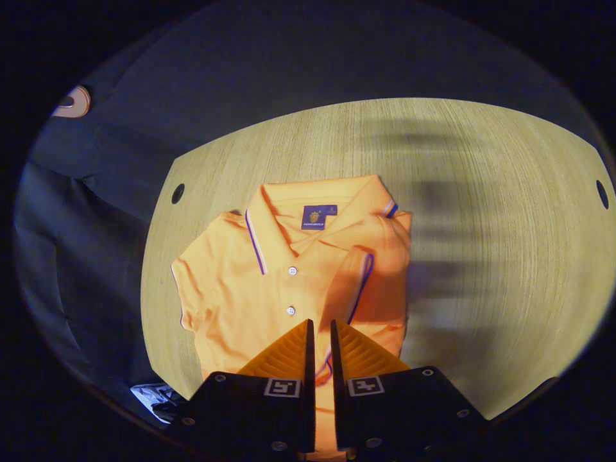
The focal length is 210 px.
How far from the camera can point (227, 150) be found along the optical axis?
347mm

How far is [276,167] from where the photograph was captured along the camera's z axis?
0.902 ft

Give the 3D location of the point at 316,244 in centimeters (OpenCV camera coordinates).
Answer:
(0.9, 1.6, 20.8)

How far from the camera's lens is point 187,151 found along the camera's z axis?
1.394 ft

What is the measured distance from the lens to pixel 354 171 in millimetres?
223

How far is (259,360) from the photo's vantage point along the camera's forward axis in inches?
3.37

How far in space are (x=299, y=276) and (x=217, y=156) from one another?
1.024 ft

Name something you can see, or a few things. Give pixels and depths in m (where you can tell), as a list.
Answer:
- orange polo shirt [236, 289]: 0.242 m
- wooden table [512, 224]

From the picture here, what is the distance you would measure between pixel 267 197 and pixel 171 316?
31.0 cm

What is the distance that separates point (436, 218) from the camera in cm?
16.9

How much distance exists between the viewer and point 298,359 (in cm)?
8.8

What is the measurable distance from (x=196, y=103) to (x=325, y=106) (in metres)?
0.218

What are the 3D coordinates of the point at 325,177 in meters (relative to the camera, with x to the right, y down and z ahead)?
(0.020, -0.072, 0.238)

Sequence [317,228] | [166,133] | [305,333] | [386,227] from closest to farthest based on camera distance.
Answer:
[305,333] < [386,227] < [317,228] < [166,133]

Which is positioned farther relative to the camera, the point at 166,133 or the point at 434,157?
the point at 166,133

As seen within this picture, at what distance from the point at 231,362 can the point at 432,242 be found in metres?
0.282

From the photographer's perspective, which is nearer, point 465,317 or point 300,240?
point 465,317

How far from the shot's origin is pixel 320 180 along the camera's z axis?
236 mm
